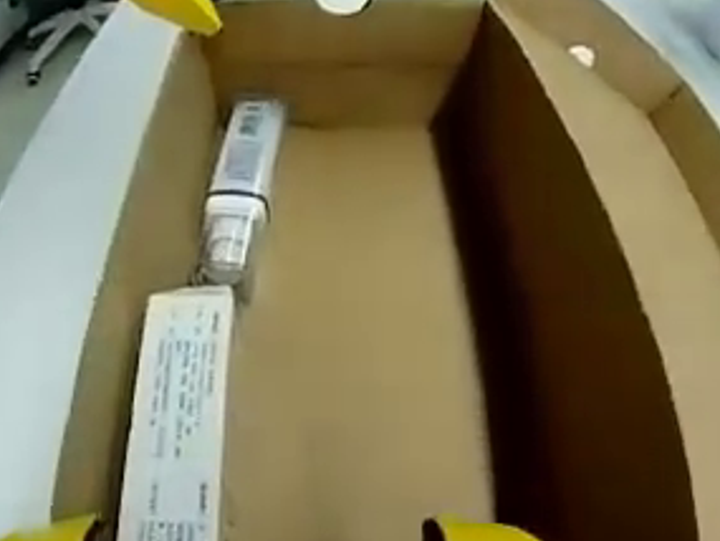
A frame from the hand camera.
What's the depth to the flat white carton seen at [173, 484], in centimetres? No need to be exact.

approximately 13 cm

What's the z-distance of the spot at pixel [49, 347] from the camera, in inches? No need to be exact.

approximately 8 in

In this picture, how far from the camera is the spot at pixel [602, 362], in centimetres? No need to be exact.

approximately 16 cm

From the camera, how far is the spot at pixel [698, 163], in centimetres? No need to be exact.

approximately 28 cm

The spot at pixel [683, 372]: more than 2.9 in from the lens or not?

yes

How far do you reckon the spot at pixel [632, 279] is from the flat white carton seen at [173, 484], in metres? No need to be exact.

approximately 0.14 m

